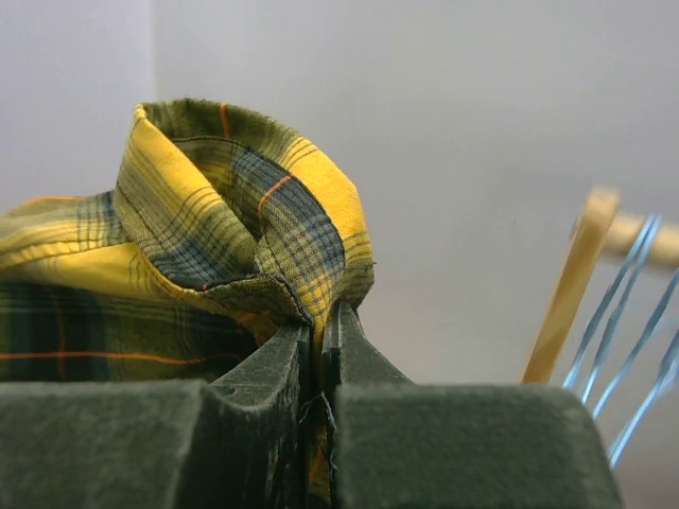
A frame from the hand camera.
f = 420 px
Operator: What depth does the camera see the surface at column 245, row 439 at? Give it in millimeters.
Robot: About 44 mm
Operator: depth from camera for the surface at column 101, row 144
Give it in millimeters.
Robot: About 592 mm
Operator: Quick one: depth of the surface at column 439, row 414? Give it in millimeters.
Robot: About 33 mm
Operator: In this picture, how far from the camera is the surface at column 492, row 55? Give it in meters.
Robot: About 0.482 m
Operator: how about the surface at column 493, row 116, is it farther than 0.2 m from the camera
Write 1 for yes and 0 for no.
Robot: 1
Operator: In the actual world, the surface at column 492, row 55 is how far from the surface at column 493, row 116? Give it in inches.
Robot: About 2.7 in
